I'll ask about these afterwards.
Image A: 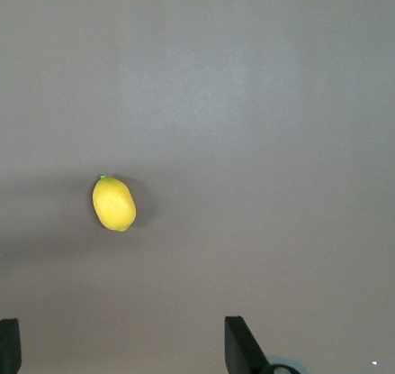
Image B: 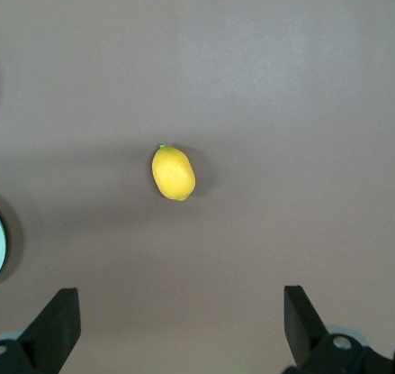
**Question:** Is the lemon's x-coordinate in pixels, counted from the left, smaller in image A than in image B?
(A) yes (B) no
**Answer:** (A) yes

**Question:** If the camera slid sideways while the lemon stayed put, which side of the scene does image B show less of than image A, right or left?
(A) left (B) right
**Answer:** (B) right

